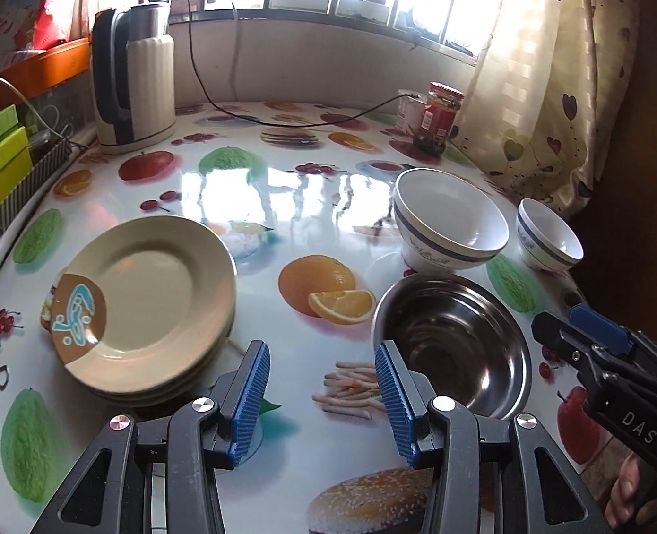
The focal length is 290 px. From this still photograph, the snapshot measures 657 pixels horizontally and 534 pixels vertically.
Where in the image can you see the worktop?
[322,203]

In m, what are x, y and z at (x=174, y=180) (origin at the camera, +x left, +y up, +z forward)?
(0.186, 0.106, 0.304)

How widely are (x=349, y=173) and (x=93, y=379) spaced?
361mm

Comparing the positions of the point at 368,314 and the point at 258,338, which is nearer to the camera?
the point at 258,338

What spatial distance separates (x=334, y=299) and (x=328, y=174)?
0.645ft

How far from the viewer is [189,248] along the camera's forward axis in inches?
7.87

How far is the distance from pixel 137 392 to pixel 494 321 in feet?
0.83

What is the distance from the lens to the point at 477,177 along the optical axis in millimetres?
471

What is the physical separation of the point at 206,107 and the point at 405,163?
1.373 ft

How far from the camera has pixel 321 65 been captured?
0.53 meters

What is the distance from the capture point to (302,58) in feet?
1.68

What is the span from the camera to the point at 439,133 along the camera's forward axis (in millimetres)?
459

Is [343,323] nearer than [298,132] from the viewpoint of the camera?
Yes

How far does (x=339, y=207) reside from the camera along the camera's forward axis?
12.41 inches

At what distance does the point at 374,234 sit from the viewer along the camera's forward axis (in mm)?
294

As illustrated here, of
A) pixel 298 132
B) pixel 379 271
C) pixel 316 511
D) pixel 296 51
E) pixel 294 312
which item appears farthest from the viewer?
pixel 296 51

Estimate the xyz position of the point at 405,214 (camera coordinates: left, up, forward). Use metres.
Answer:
(-0.059, 0.040, 0.214)

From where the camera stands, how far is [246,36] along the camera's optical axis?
0.45 m
